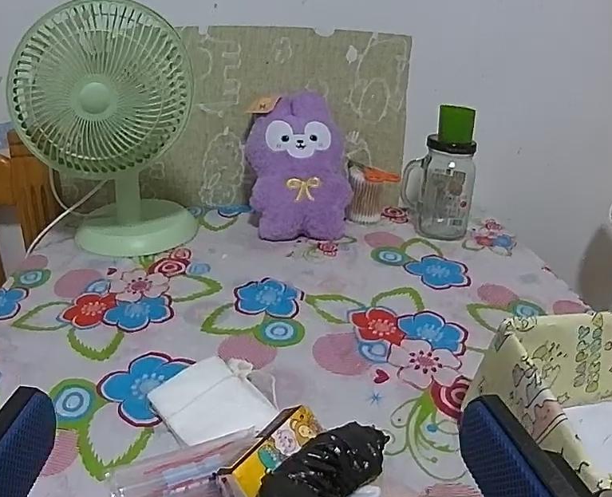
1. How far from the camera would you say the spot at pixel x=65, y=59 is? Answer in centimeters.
I'd say 45 centimeters.
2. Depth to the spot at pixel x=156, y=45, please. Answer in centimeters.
Roughly 48 centimeters.
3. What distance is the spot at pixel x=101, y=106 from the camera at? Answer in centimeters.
Looks like 47 centimeters.
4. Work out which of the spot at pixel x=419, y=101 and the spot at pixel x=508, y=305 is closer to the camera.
The spot at pixel x=508, y=305 is nearer.
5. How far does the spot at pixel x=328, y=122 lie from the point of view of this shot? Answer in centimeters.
It's roughly 70 centimeters from the lens.
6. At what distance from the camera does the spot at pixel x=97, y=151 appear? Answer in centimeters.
Roughly 51 centimeters from the viewpoint.
